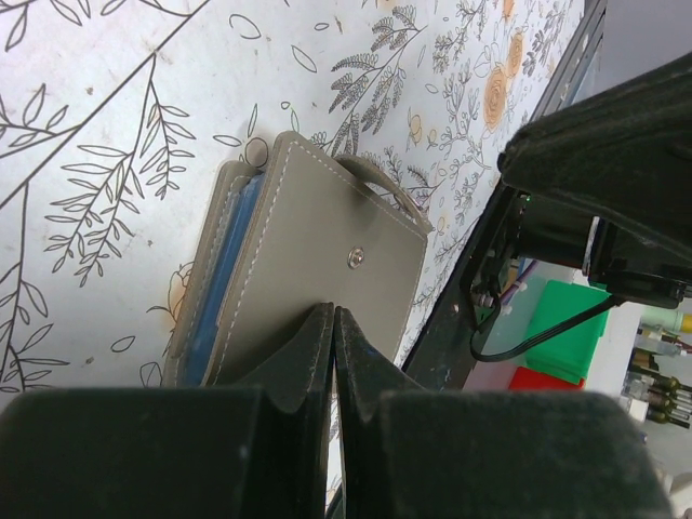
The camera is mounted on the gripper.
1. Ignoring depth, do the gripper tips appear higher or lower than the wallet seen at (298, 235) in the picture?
In the picture, the gripper tips appear lower than the wallet seen at (298, 235).
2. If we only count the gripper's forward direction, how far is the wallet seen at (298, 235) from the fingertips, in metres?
The along-axis distance from the fingertips to the wallet seen at (298, 235) works out to 0.006m.
